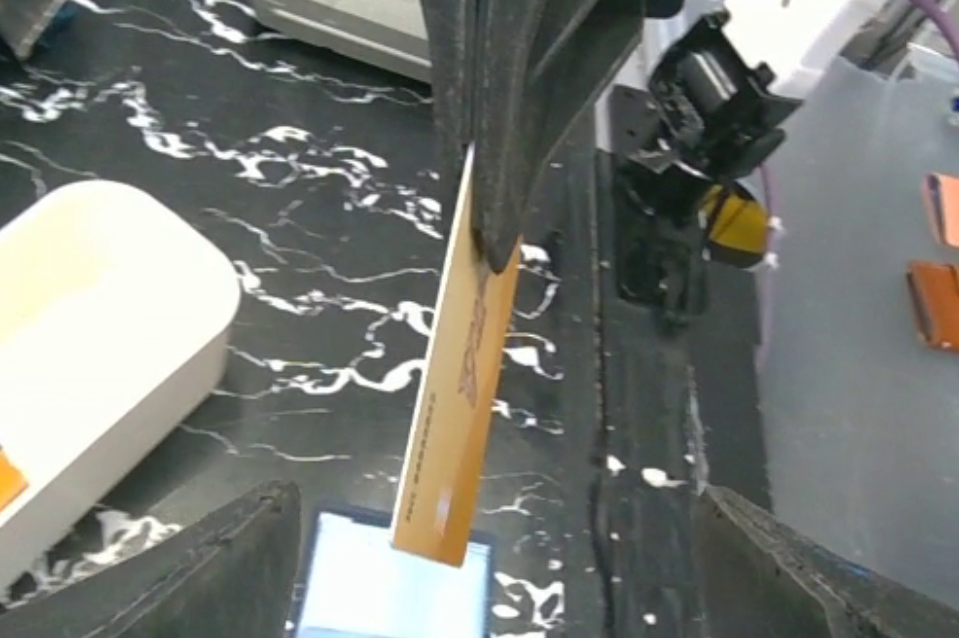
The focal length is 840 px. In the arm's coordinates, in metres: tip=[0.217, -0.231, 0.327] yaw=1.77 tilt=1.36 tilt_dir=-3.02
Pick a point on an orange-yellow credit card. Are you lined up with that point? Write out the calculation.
Orange-yellow credit card: pixel (475, 292)
Going straight down, the gripper lands at: (435, 556)
Error right in the picture ~ -0.001 m
Error up in the picture ~ 0.050 m
Picture right, in the arm's axes = (cos(yaw), sin(yaw)) = (cos(1.77), sin(1.77)) = (-0.198, 0.980)
Picture up, in the arm's axes = (-sin(yaw), cos(yaw)) = (-0.980, -0.198)
Move = error right * picture right + error up * picture up = -0.001 * (-0.198, 0.980) + 0.050 * (-0.980, -0.198) = (-0.049, -0.011) m
Target = tip + move = (0.217, -0.231) + (-0.049, -0.011) = (0.168, -0.242) m
Distance to move = sqrt((-0.049)**2 + (-0.011)**2) = 0.050 m
Lined up (within 0.02 m)? 0.050 >= 0.02, so no
